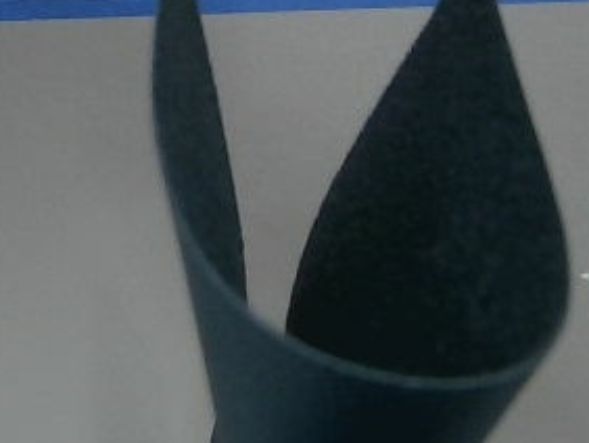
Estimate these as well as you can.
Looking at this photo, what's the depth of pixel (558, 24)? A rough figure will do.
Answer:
0.36 metres
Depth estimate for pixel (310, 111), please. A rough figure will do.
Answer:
0.37 metres
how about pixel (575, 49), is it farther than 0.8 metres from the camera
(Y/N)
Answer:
N
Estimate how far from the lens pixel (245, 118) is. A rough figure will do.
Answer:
0.37 metres
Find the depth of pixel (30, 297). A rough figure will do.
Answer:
0.38 metres
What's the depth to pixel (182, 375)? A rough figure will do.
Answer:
0.38 metres
